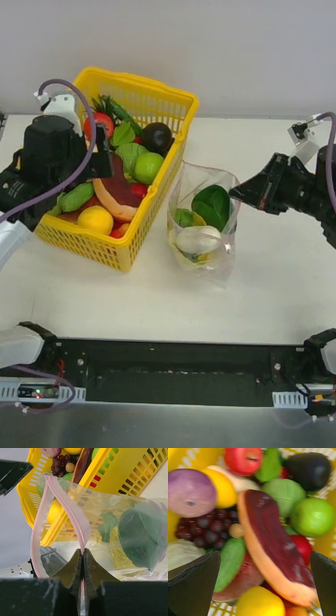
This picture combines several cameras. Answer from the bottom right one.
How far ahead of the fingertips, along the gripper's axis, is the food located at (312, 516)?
4.9 inches

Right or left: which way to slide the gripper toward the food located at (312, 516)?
Right

